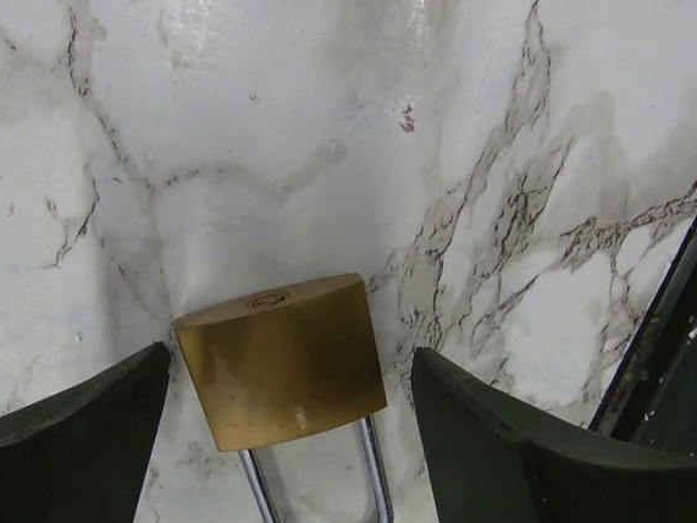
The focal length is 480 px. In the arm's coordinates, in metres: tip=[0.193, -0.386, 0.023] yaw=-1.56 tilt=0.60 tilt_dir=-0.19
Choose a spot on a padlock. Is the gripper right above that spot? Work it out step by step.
Padlock: pixel (283, 363)
Where the gripper would land: (289, 359)
Offset right in the picture ≈ -0.002 m
Offset up in the picture ≈ 0.004 m
Picture right, in the arm's axes = (cos(yaw), sin(yaw)) = (cos(-1.56), sin(-1.56)) = (0.011, -1.000)
Picture up, in the arm's axes = (-sin(yaw), cos(yaw)) = (1.000, 0.011)
Move = offset right * picture right + offset up * picture up = -0.002 * (0.011, -1.000) + 0.004 * (1.000, 0.011) = (0.004, 0.002) m
New position = tip + move = (0.193, -0.386) + (0.004, 0.002) = (0.197, -0.384) m
Length of the move = sqrt(0.004^2 + 0.002^2) = 0.004 m
Lined up (within 0.02 m)? 0.004 < 0.02, so yes
